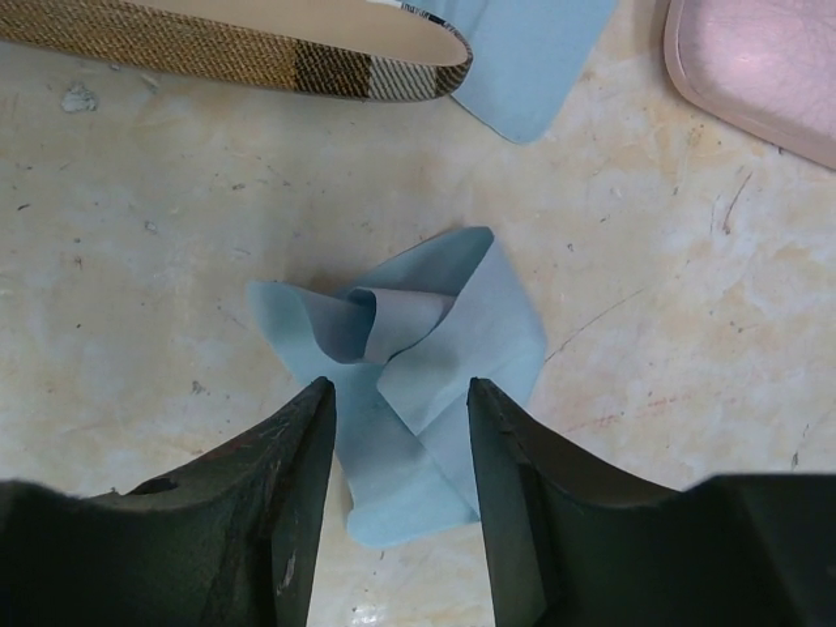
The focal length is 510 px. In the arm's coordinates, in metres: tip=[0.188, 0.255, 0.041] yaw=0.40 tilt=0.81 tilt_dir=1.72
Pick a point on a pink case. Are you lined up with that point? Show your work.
Pink case: at (753, 62)
Going straight down, the gripper lands at: (402, 384)
Offset right in the picture ≈ 0.116 m
Offset up in the picture ≈ 0.103 m
Picture right, in the arm's axes = (cos(yaw), sin(yaw)) = (cos(0.40), sin(0.40)) = (0.921, 0.389)
Picture up, in the arm's axes = (-sin(yaw), cos(yaw)) = (-0.389, 0.921)
Move = offset right * picture right + offset up * picture up = 0.116 * (0.921, 0.389) + 0.103 * (-0.389, 0.921) = (0.067, 0.140) m
Target = tip + move = (0.188, 0.255) + (0.067, 0.140) = (0.255, 0.395) m
Distance to move = sqrt(0.067^2 + 0.140^2) = 0.155 m
Lined up (within 0.02 m)? 0.155 >= 0.02, so no
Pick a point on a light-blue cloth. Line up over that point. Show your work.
Light-blue cloth: at (442, 316)
Going straight down, the gripper lands at: (402, 384)
Offset right in the picture ≈ 0.011 m
Offset up in the picture ≈ 0.020 m
Picture right, in the arm's axes = (cos(yaw), sin(yaw)) = (cos(0.40), sin(0.40)) = (0.921, 0.389)
Picture up, in the arm's axes = (-sin(yaw), cos(yaw)) = (-0.389, 0.921)
Move = offset right * picture right + offset up * picture up = 0.011 * (0.921, 0.389) + 0.020 * (-0.389, 0.921) = (0.002, 0.023) m
Target = tip + move = (0.188, 0.255) + (0.002, 0.023) = (0.190, 0.278) m
Distance to move = sqrt(0.002^2 + 0.023^2) = 0.023 m
Lined up already (within 0.02 m)? 0.023 >= 0.02, so no
